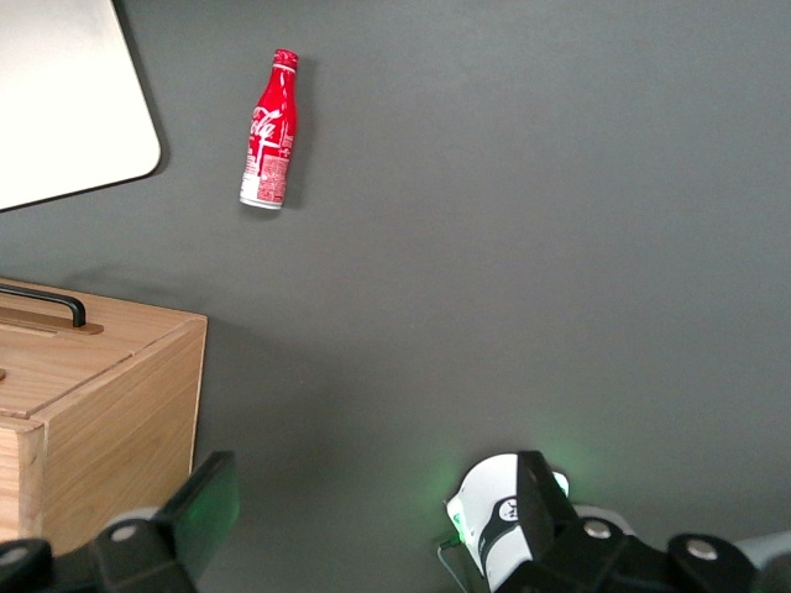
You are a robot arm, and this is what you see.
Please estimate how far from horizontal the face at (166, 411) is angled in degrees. 88
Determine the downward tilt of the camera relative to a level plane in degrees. 78
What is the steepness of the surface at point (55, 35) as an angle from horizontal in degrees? 1
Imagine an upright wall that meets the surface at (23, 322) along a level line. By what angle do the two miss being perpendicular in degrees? 90
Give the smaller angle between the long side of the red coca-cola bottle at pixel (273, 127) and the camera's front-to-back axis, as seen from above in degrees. 14
